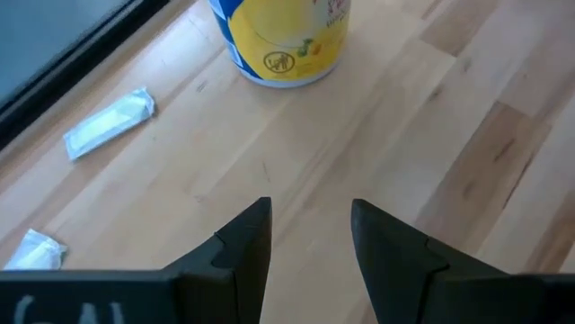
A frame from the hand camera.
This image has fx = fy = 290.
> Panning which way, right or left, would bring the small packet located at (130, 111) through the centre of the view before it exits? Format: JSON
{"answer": "left"}
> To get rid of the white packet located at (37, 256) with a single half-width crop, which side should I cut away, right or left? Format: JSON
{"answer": "left"}
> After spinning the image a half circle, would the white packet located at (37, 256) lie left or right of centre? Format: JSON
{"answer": "right"}
